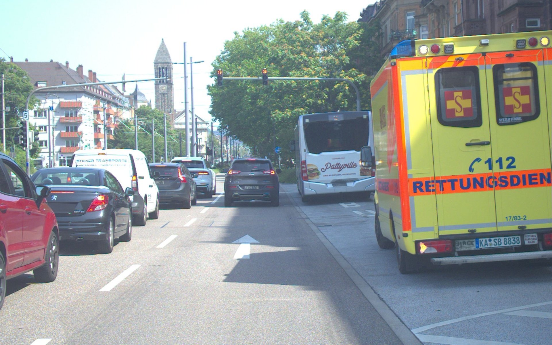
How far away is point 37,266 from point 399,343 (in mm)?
4666

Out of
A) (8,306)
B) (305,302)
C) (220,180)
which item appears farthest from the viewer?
(220,180)

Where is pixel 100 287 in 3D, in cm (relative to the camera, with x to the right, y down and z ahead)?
(-202, 138, 1149)

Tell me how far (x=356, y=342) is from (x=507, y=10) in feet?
154

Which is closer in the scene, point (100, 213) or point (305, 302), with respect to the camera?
point (305, 302)

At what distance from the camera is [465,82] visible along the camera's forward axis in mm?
14577

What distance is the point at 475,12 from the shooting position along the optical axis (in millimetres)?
60271

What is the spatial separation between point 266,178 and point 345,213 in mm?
5483

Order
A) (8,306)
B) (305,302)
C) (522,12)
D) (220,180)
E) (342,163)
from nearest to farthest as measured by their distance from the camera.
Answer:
(8,306) → (305,302) → (342,163) → (220,180) → (522,12)

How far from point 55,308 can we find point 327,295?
2.95 meters

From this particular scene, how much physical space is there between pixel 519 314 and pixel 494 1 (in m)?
47.3

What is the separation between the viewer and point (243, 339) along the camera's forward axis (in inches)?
321

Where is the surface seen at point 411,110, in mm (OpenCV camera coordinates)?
(1536, -653, 11002)

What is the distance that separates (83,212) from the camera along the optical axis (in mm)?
15360

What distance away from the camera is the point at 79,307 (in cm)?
1003

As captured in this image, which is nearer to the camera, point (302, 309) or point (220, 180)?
point (302, 309)

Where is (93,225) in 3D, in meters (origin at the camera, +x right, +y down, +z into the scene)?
(-2.82, 0.88, 15.36)

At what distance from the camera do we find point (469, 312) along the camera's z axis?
928 centimetres

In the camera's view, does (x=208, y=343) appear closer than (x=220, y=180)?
Yes

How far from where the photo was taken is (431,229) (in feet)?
36.2

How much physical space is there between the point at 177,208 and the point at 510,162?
20.9 meters

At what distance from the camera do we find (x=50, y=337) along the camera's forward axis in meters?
8.33

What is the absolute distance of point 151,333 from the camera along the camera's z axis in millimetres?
8507
